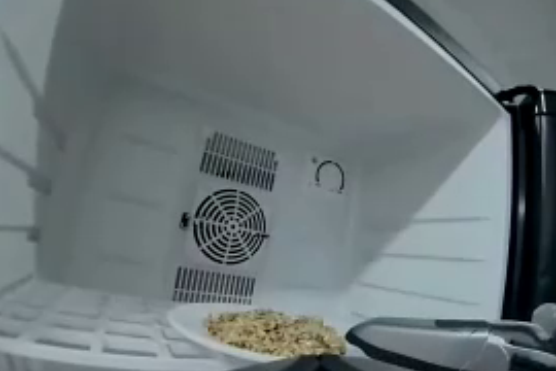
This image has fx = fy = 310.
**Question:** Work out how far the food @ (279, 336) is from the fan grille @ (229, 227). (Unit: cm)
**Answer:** 17.2 cm

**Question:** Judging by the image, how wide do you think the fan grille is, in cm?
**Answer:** 8.0 cm

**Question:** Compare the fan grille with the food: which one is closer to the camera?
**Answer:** the food

